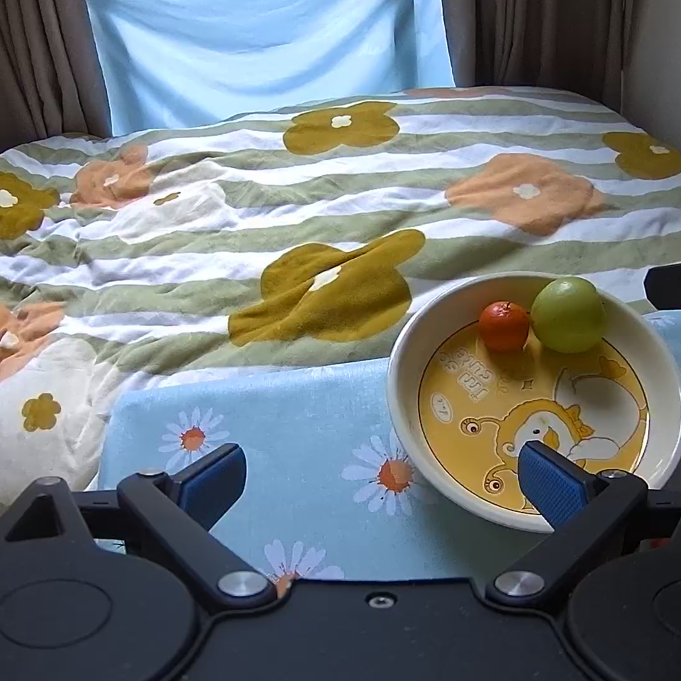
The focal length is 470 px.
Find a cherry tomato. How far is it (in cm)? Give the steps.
Position in the image: (505, 322)
Edge pixels: (478, 326), (529, 326)
Apparent size = 529 - 478 = 51 px
True size ~ 3.6 cm
Depth = focal length * true size / apparent size = 470 * 3.6 / 51 = 33.2 cm
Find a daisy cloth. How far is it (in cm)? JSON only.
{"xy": [334, 501], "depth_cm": 27.5}
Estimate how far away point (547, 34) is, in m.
1.124
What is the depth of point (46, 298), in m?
0.733
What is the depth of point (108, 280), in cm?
75.1
